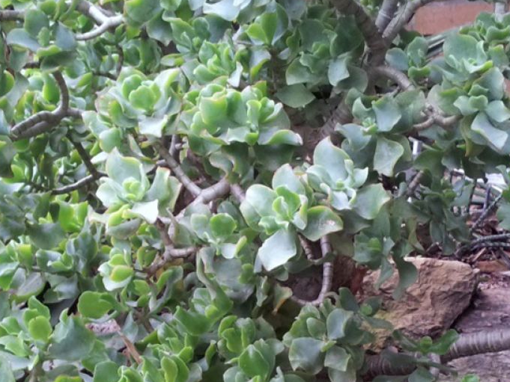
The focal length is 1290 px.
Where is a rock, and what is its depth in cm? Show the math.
Position in the image: (426, 296)
Edges: (377, 315), (477, 282)
Apparent size = sqrt((477 - 377)**2 + (315 - 282)**2) = 105 px
Real size ~ 19.9 cm
Distance from the camera = focal length * real size / apparent size = 1290 * 19.9 / 105 = 244.5 cm
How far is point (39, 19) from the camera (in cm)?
167.0
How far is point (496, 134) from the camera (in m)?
1.560
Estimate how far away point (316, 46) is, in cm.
168.2
